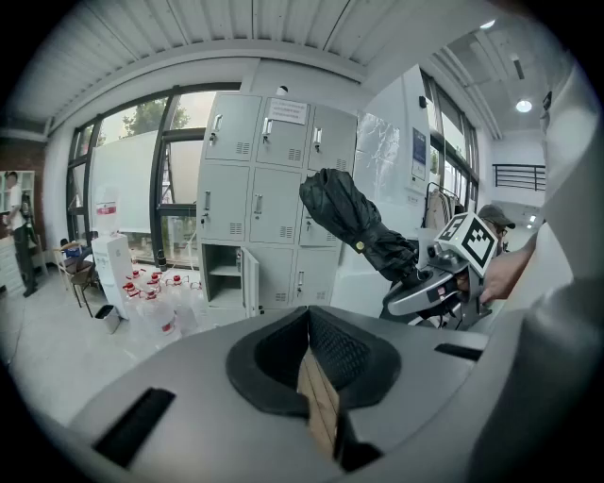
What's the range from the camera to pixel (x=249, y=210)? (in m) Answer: 0.774 meters.
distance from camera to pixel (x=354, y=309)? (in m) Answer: 1.035 meters.
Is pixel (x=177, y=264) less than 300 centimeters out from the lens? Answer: Yes.
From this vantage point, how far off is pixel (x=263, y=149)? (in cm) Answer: 71.0 centimeters.
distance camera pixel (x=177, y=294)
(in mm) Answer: 935 millimeters.
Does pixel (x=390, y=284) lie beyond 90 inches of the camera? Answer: No.
